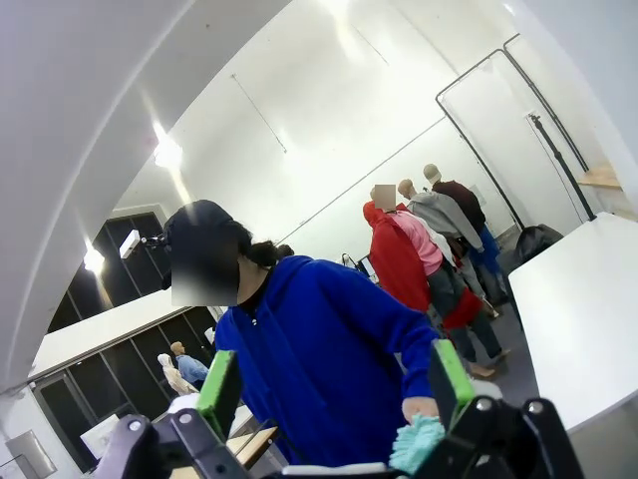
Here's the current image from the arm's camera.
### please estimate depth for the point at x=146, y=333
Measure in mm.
6116 mm

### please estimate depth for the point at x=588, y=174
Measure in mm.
1945 mm

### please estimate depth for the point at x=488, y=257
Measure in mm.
2994 mm

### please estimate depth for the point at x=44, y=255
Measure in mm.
2124 mm

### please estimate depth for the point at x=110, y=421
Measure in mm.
4466 mm

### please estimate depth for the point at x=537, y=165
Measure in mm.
2956 mm

